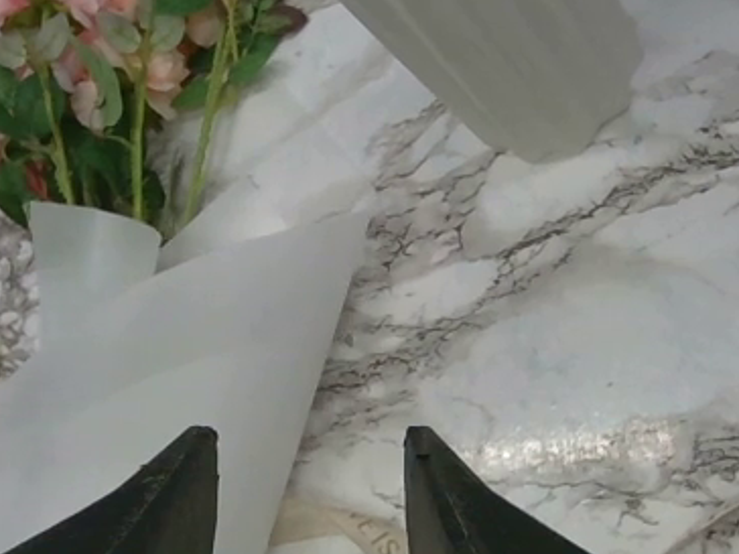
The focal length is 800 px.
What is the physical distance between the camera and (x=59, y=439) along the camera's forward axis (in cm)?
46.0

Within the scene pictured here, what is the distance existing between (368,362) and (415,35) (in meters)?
0.171

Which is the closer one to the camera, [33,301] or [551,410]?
[551,410]

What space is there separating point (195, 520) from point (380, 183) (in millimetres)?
313

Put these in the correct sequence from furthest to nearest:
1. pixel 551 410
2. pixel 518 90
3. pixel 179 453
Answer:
pixel 551 410, pixel 518 90, pixel 179 453

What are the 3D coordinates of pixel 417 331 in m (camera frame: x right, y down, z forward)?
(0.023, 0.027, 0.387)

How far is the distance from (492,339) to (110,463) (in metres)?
0.227

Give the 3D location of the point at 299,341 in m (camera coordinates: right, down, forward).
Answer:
(-0.036, 0.034, 0.408)

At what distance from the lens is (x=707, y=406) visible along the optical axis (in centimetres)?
31.1

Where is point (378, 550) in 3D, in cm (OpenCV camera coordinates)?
(0.4, 12.9, 36.7)

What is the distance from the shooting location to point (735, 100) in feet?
1.105

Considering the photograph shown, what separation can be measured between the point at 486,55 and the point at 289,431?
20.3 cm

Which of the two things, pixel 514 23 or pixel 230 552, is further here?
pixel 230 552

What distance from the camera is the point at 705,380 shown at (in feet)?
1.029

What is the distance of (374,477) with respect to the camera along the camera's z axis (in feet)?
1.241

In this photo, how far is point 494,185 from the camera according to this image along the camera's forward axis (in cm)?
38.6

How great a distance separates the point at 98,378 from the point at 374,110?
0.216 m

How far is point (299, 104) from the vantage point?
467 mm

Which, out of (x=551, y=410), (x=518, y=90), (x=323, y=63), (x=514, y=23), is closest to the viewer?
(x=514, y=23)

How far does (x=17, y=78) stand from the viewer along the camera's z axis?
0.487 meters

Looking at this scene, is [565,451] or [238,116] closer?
[565,451]

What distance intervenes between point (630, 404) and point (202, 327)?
0.741ft

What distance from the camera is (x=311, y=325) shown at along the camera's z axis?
0.406 meters
